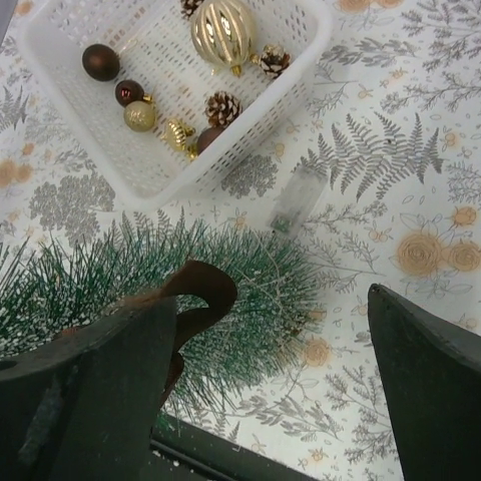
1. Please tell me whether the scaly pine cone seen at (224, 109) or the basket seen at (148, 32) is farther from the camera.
the basket
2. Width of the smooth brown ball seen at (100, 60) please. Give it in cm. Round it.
approximately 5 centimetres
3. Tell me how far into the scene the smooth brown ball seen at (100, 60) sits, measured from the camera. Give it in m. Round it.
approximately 0.51 metres
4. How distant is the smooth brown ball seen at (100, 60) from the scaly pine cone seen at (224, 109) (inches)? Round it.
approximately 8 inches
